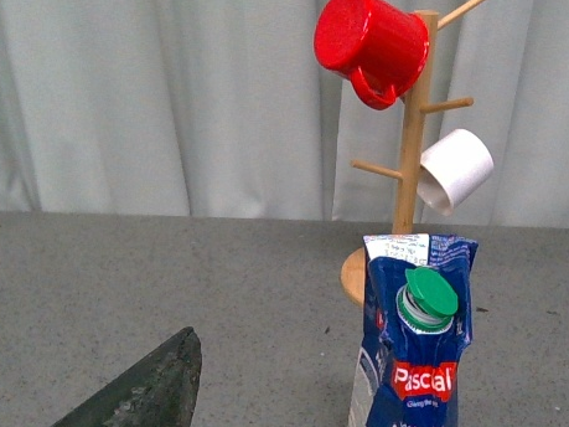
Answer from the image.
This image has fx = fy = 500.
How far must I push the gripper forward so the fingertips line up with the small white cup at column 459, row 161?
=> 40.7 cm.
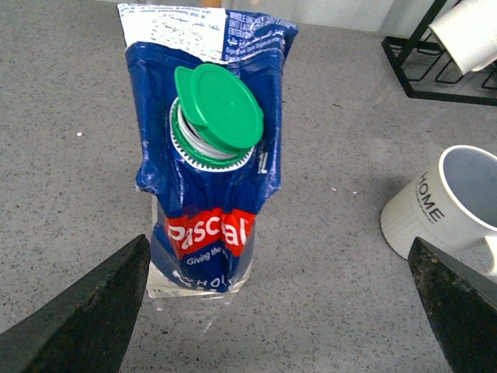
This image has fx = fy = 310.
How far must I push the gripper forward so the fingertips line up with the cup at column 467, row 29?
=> 33.8 cm.
